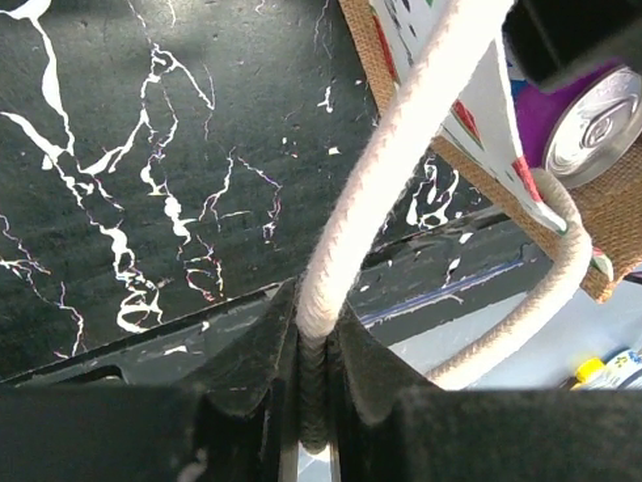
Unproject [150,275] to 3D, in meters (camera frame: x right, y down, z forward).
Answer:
(-0.100, 0.020, 0.299)

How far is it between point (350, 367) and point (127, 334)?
0.271m

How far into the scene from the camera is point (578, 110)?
184 mm

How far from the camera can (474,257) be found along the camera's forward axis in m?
0.452

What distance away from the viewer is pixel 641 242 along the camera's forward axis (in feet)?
0.690

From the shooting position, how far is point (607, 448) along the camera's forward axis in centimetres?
3.2

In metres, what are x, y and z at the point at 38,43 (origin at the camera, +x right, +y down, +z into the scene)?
(-0.110, -0.077, 0.196)

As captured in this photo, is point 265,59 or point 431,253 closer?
point 265,59

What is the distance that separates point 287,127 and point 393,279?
0.188 m

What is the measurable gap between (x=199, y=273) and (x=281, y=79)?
0.130 m

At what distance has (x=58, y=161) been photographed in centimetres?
23.0

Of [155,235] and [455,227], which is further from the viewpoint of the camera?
[455,227]

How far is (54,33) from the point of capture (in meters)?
0.196

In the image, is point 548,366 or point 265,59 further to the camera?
point 548,366

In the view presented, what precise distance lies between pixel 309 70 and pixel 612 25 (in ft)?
0.522

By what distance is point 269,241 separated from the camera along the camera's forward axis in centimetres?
32.4

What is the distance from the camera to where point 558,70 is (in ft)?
0.438

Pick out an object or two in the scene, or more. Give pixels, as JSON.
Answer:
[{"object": "pinched rope handle", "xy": [421, 108]}]
